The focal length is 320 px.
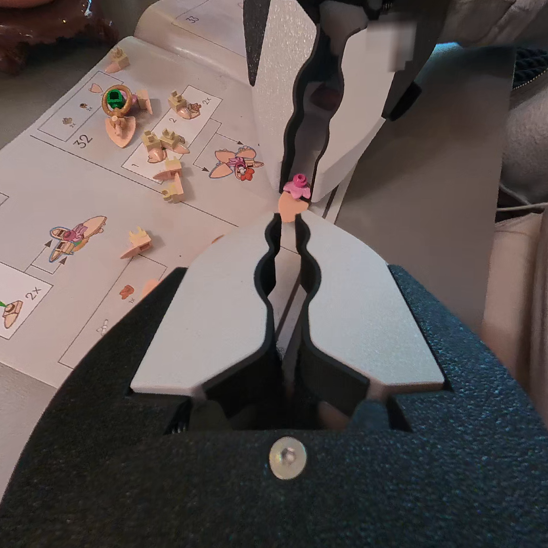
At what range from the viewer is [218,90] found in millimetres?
200

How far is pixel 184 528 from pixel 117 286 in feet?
0.416

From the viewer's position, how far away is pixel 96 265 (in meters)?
0.157

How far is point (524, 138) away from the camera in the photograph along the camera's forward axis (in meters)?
0.262

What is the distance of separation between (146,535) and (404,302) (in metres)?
0.067

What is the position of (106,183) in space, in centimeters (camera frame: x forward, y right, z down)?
(17.0, -8.9, -5.1)

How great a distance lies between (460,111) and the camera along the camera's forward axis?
0.749ft

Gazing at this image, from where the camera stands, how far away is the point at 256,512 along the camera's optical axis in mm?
49

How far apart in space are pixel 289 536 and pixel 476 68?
1.127 ft

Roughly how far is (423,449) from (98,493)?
0.049m

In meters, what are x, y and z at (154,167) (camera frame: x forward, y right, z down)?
(0.177, -0.067, -0.063)

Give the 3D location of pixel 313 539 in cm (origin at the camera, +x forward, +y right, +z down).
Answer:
(4.6, 0.5, 3.4)

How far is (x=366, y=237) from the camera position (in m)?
0.182

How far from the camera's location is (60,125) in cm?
17.7

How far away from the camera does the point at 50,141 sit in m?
0.173

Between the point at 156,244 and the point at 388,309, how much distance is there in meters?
0.124

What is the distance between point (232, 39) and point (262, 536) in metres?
0.265

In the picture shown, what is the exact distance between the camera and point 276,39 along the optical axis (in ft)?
0.464
